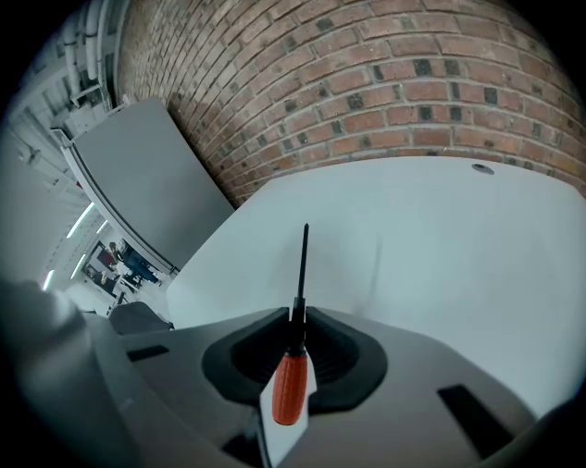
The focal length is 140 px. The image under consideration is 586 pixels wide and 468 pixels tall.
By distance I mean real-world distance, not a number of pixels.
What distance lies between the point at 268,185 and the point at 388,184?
0.463 metres

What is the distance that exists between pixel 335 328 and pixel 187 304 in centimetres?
33.6

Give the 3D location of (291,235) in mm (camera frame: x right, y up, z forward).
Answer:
(-4, -3, 268)

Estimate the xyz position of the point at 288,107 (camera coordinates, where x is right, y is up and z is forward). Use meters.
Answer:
(-0.017, 0.408, 0.366)

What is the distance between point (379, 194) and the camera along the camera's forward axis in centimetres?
24.3

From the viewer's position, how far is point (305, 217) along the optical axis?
29.0cm

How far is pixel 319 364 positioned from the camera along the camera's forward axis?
0.076 meters

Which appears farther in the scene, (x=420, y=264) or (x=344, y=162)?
(x=344, y=162)

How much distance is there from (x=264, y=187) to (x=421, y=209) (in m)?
0.551

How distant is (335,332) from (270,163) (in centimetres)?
63.2

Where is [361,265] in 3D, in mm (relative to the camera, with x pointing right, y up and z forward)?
(86, -40, 162)

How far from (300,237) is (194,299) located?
266 mm

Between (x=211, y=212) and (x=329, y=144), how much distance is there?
715 mm

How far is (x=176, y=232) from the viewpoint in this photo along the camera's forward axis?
611 millimetres

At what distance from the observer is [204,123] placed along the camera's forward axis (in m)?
0.538

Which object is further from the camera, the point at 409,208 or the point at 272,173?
the point at 272,173

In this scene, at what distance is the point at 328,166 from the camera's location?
0.454 metres

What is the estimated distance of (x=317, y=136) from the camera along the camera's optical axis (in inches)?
15.78

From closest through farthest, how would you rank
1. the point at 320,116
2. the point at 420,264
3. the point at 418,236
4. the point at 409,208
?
1. the point at 420,264
2. the point at 418,236
3. the point at 409,208
4. the point at 320,116

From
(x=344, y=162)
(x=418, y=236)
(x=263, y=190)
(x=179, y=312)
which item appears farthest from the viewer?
(x=263, y=190)

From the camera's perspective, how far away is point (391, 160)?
0.321 meters

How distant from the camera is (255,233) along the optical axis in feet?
1.092

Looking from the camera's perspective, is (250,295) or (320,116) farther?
(320,116)
